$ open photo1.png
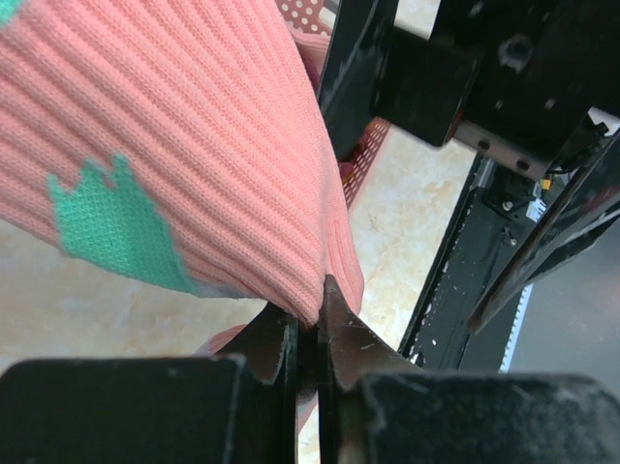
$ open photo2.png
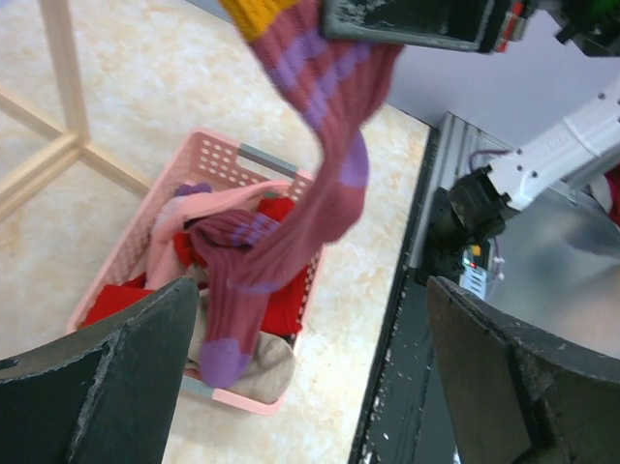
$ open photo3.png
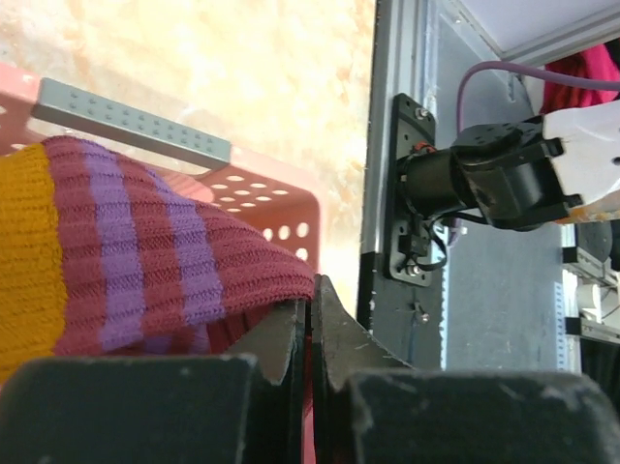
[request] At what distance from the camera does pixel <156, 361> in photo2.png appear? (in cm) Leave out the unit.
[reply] 11.0
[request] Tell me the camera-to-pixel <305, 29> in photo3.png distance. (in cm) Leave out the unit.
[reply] 37.2
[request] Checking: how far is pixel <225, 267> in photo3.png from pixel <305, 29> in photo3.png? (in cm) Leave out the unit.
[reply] 32.2
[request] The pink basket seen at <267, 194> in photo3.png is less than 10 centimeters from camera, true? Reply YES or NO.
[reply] NO.
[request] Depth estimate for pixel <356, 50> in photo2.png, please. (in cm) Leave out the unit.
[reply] 15.6
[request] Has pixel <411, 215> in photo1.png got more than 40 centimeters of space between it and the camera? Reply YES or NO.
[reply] YES.
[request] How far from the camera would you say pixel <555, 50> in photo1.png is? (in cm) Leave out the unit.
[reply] 15.4
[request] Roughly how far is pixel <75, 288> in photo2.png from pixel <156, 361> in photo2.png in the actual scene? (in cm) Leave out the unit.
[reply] 42.2
